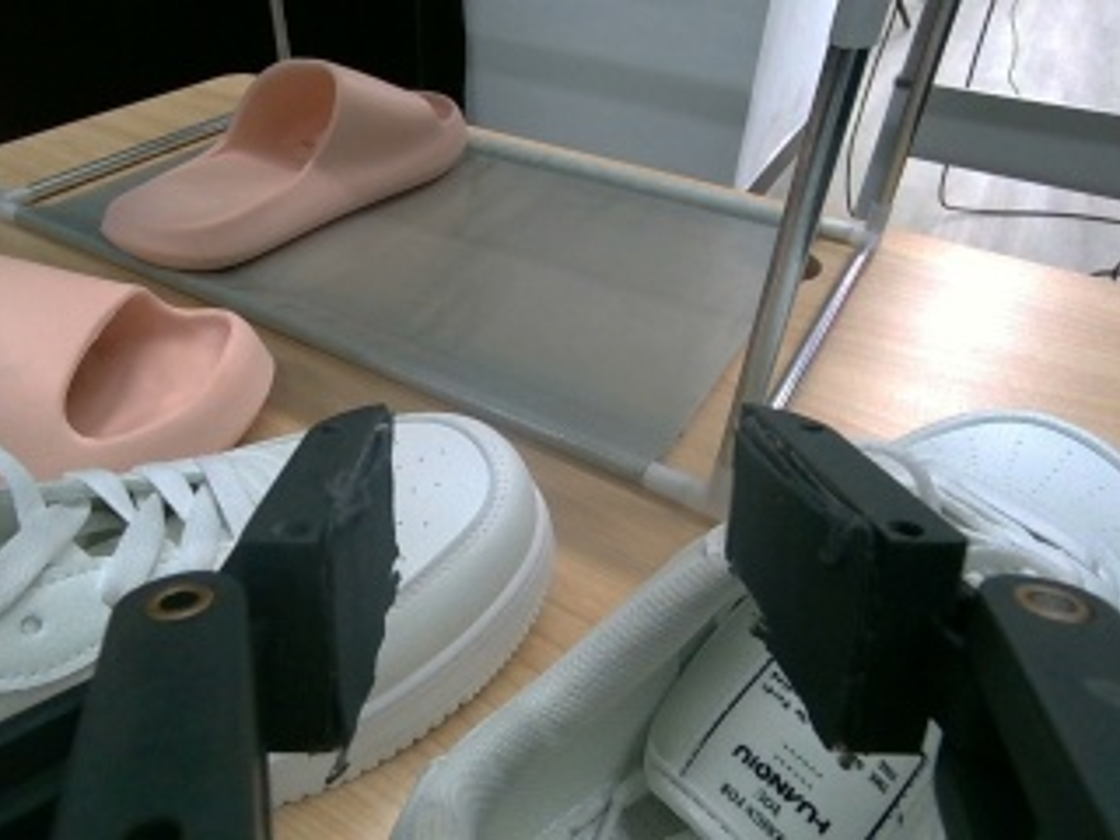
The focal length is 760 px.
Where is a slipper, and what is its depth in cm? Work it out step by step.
Pixel: (337, 138)
Endpoints: (103, 232), (423, 91)
Size in pixels = sqrt((423 - 103)^2 + (232 - 91)^2) = 350 px
Real size ≈ 21.9 cm
Depth = focal length * real size / size in pixels = 760 * 21.9 / 350 = 47.6 cm
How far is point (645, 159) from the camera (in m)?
1.814
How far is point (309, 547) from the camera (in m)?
0.068
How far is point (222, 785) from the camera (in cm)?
4.7
